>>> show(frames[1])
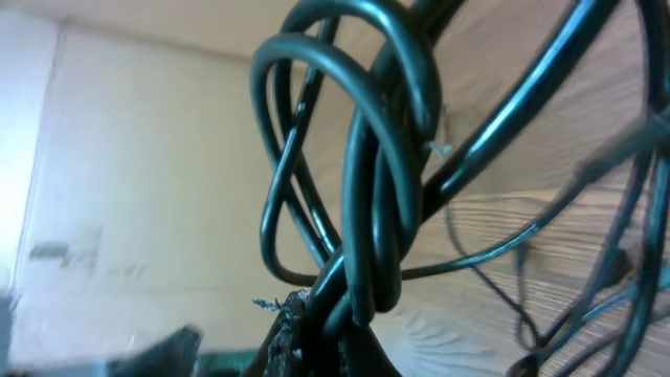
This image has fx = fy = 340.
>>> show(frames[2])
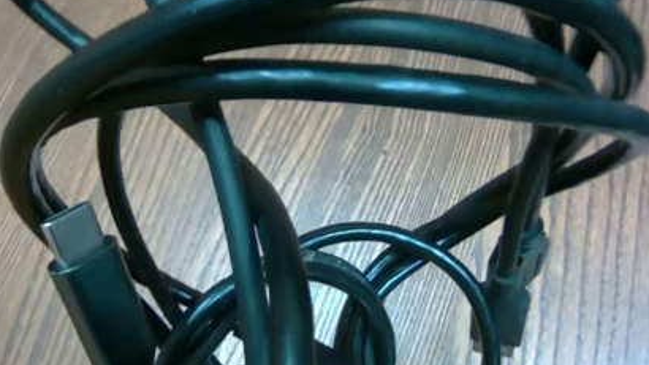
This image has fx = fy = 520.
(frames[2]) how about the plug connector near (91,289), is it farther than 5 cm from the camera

Yep

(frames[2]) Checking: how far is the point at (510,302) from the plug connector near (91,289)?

10.3 cm

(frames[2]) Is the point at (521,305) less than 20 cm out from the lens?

Yep

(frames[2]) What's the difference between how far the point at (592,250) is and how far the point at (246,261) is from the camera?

22.7 cm

